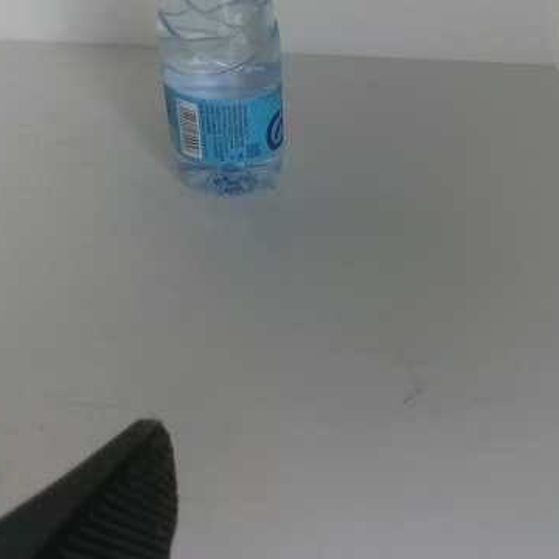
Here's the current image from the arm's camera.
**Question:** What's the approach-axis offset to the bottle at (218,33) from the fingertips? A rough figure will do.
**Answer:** 29 centimeters

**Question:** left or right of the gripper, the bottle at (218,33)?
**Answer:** Left

